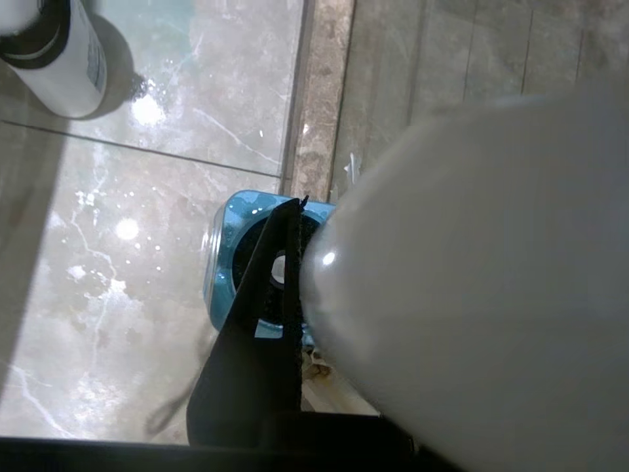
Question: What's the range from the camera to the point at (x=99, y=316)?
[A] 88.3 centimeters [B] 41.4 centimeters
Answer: [B] 41.4 centimeters

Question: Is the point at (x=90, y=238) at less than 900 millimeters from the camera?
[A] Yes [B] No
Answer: [A] Yes

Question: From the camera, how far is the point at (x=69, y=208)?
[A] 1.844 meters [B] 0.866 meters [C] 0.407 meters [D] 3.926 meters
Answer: [C] 0.407 meters

